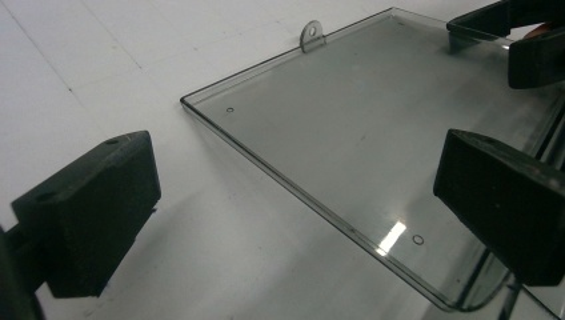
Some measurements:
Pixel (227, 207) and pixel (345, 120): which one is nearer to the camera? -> pixel (227, 207)
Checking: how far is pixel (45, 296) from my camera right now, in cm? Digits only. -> 7.3
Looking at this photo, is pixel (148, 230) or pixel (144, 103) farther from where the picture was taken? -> pixel (144, 103)
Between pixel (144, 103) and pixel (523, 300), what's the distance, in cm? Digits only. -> 17.0
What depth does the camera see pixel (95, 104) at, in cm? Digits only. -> 11.9
